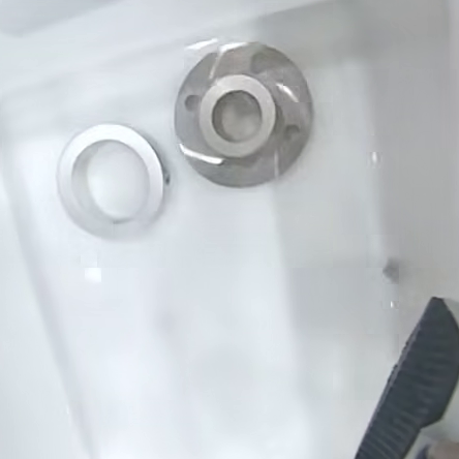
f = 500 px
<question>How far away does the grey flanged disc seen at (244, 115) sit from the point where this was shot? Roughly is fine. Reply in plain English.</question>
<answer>The grey flanged disc seen at (244, 115) has a depth from the camera of 21cm.</answer>
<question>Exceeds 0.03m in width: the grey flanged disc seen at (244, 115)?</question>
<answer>yes</answer>
